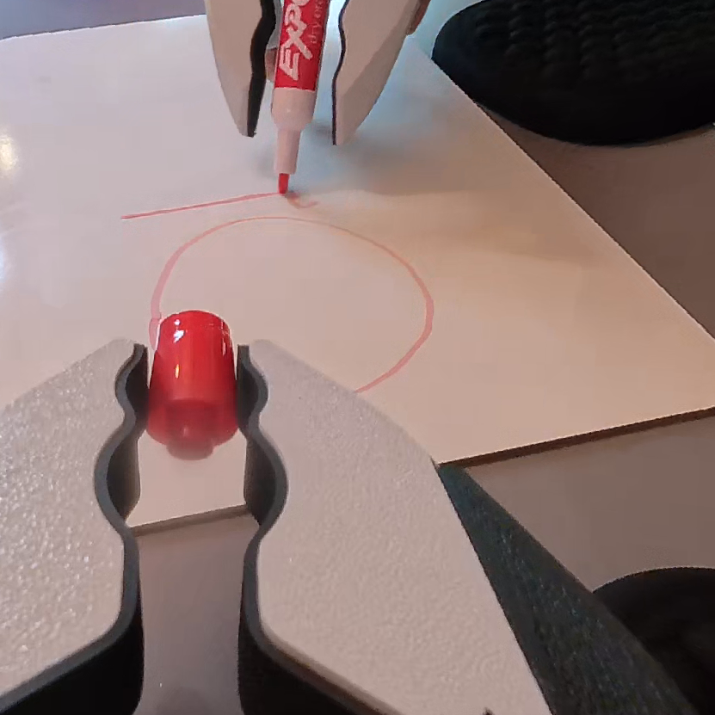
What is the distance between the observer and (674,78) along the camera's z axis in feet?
1.154

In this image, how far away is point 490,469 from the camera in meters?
0.210

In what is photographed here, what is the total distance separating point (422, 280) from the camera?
263 mm

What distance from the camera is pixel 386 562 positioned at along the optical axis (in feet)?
0.269

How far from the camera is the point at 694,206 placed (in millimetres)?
318

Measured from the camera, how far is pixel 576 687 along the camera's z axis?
0.236 feet

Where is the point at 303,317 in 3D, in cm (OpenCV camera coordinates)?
(-2.1, -1.2, 24.0)

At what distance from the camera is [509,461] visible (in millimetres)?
213

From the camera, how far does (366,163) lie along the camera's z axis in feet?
1.024

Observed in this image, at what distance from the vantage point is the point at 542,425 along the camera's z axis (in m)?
0.223

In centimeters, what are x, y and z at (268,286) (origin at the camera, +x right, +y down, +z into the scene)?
(-3.4, -2.4, 24.9)
